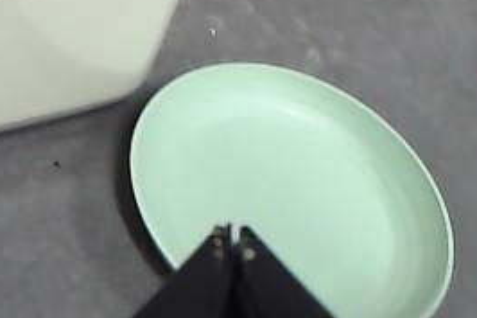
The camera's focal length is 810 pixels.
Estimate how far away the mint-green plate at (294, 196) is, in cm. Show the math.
Physical size ~ 20.8 cm
Opposite edges: (132, 130), (453, 254)
Size in the image = sqrt((453 - 132)**2 + (254 - 130)**2) = 344 px
Distance from the camera = focal length * physical size / size in the image = 810 * 20.8 / 344 = 49.0 cm
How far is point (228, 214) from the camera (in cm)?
46.4
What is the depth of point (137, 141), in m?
0.461
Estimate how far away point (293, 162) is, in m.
0.510
